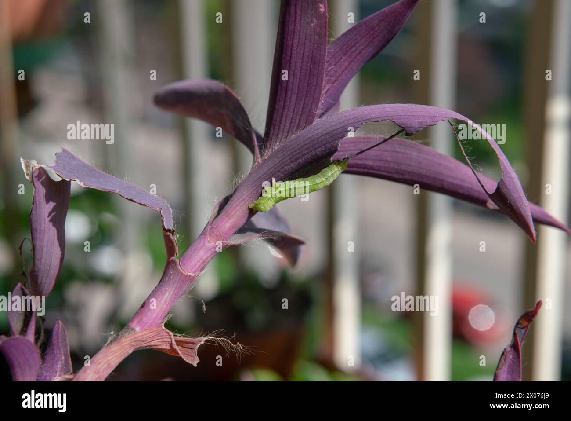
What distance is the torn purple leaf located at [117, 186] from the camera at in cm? The torn purple leaf located at [117, 186] lies at roughly 24.1 centimeters from the camera.
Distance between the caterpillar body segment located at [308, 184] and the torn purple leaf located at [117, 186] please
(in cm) As the crow flies, the caterpillar body segment located at [308, 184] to the torn purple leaf located at [117, 186] is 5.8 centimeters.
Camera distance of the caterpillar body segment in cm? From where the picture was taken, the caterpillar body segment is about 24.3 centimeters away.
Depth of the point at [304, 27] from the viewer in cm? The depth at the point at [304, 27] is 24.4 centimeters.
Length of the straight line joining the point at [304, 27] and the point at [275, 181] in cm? In the real scene, the point at [304, 27] and the point at [275, 181] are separated by 4.8 centimeters, point to point.
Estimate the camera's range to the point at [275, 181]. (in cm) The point at [275, 181] is at a depth of 24.4 centimeters.
